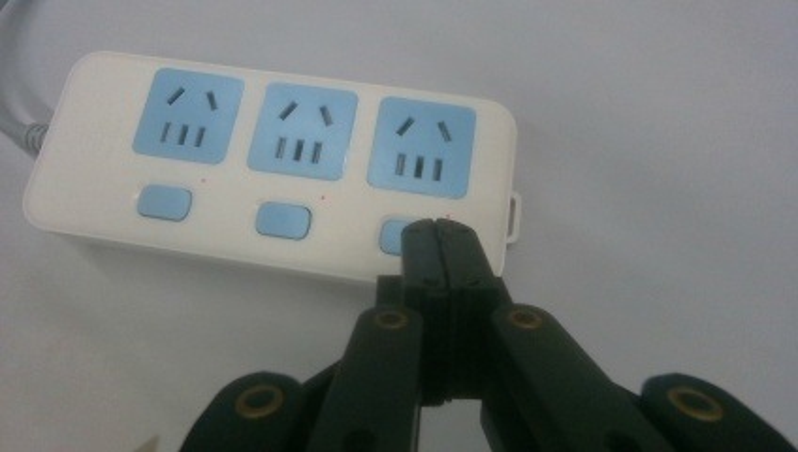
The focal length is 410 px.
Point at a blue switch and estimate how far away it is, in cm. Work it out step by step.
Position in the image: (164, 200)
Opposite edges: (140, 198), (188, 206)
Size in the image = √((188 − 140)² + (206 − 198)²) = 49 px
True size ≈ 1.7 cm
Depth = focal length × true size ÷ size in the image = 410 × 1.7 ÷ 49 = 14.2 cm
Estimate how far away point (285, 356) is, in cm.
15.4
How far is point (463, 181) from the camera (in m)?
0.138
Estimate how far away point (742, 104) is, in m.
0.174
